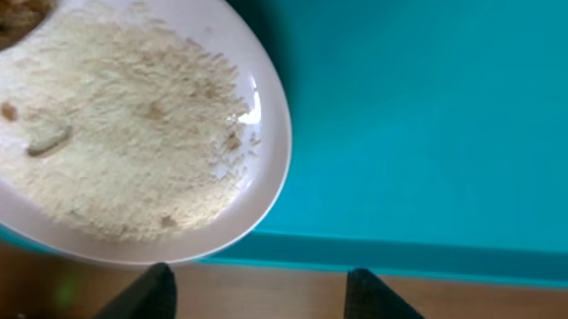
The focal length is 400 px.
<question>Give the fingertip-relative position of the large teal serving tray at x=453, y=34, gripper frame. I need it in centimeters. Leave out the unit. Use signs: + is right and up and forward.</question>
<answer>(8.2, 4.1, 10.1)</answer>
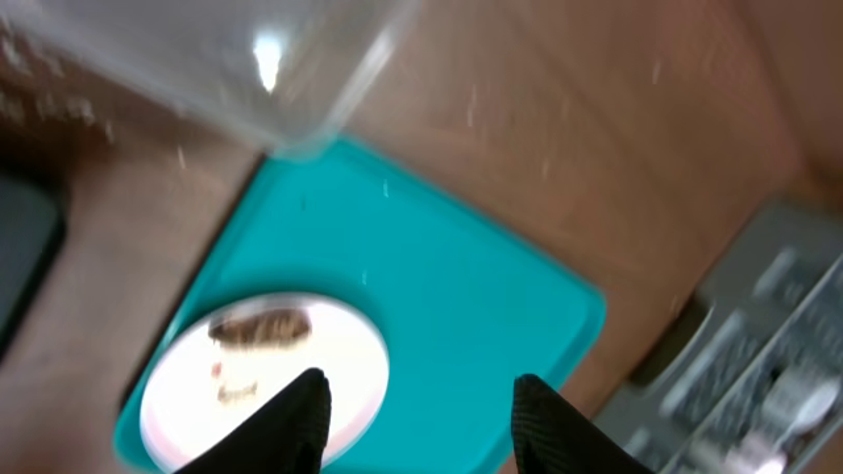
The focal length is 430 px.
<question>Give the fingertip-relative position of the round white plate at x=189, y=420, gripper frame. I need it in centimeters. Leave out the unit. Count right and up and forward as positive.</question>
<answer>(-18.4, -20.1, 16.4)</answer>
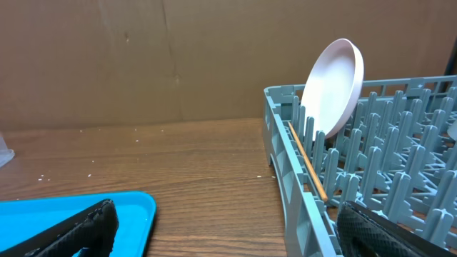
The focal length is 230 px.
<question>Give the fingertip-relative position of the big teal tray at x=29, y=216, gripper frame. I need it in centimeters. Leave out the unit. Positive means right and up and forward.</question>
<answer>(-30.7, -20.3, 19.3)</answer>
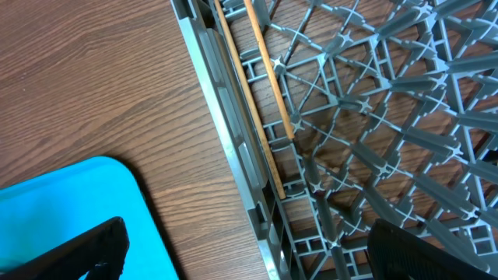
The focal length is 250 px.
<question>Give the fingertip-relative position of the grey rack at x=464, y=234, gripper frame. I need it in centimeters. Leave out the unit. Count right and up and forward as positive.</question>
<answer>(23.5, -13.6, 13.4)</answer>
